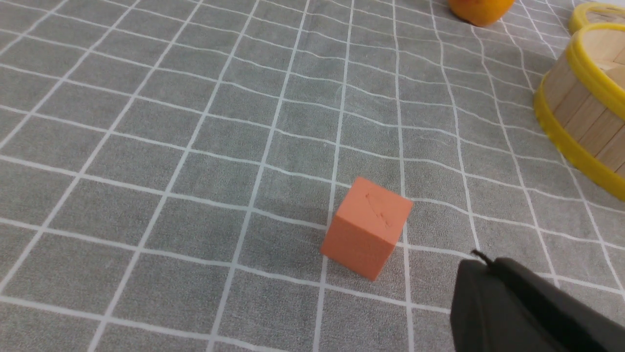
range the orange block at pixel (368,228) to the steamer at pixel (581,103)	24.7 centimeters
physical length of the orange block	4.8 centimeters
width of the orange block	3.4 centimeters
